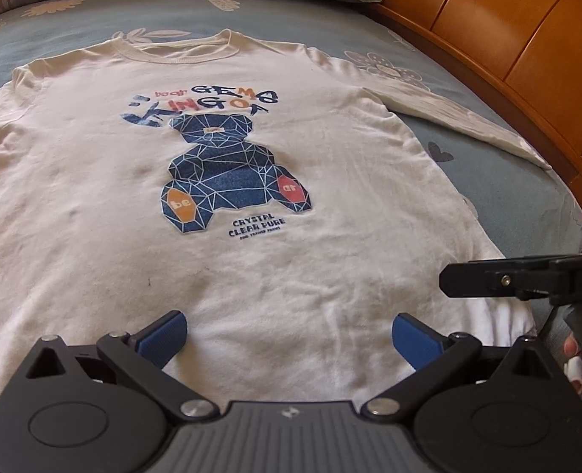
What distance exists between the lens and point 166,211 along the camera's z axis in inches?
7.13

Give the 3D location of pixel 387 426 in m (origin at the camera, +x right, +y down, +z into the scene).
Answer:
(0.019, 0.038, 0.053)

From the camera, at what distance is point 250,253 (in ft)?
0.599

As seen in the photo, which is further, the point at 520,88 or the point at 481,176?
the point at 520,88

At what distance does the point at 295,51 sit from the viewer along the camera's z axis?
400 millimetres

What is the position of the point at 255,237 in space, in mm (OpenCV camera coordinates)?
(-22, 1, 190)

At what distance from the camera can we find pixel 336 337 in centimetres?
16.4

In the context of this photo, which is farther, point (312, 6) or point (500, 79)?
point (312, 6)

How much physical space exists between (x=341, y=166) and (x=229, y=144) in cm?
9.5

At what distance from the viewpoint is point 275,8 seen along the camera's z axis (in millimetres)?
577

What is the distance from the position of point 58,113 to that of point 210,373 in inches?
9.97

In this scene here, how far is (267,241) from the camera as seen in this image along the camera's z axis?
7.52 inches

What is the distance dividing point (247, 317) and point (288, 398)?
47mm

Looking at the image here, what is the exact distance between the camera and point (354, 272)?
19.5 centimetres

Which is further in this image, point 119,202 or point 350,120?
point 350,120

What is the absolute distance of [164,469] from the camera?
4.0 centimetres

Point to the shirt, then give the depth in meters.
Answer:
(250,217), 0.199 meters

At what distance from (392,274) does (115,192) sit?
0.189 metres
